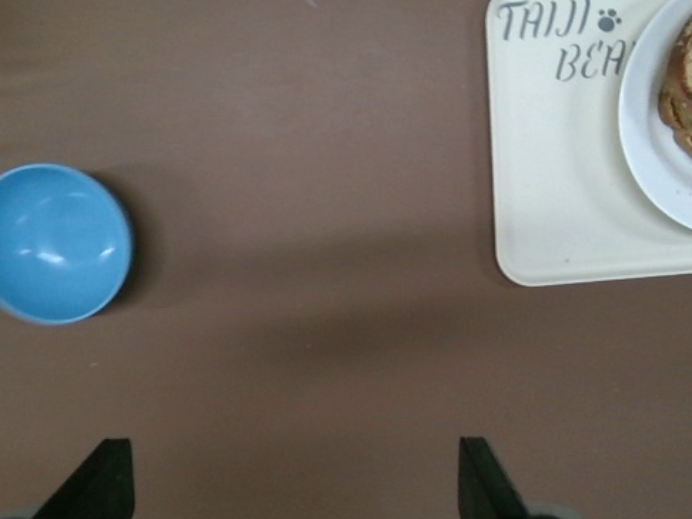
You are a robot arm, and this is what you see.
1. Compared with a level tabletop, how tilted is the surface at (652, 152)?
4 deg
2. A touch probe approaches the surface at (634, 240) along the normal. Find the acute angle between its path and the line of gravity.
1 deg
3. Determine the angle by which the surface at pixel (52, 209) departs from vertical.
71 deg
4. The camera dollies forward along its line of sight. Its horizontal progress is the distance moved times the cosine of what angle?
80 deg
